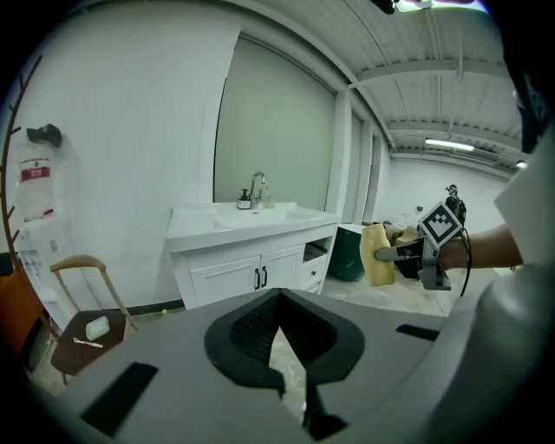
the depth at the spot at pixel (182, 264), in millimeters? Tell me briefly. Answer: Looking through the camera, the spot at pixel (182, 264) is about 381 millimeters away.
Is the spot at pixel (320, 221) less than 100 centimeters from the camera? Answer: Yes.
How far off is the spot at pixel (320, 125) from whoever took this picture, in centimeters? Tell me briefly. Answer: The camera sees the spot at pixel (320, 125) at a depth of 149 centimeters.
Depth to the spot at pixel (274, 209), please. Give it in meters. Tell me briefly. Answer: The depth of the spot at pixel (274, 209) is 1.01 meters.
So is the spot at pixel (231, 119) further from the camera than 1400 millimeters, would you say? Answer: No.
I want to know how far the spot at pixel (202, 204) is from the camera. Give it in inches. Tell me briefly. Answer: The camera sees the spot at pixel (202, 204) at a depth of 32 inches.
